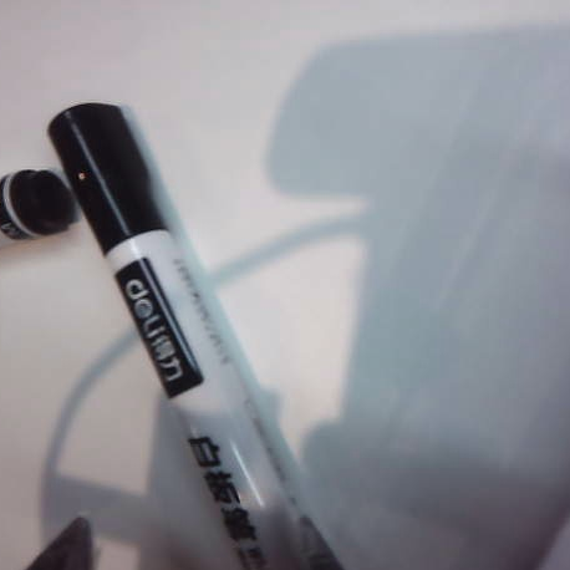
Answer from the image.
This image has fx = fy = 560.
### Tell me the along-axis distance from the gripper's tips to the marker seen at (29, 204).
Around 0.05 m.

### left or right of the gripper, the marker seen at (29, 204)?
Left.

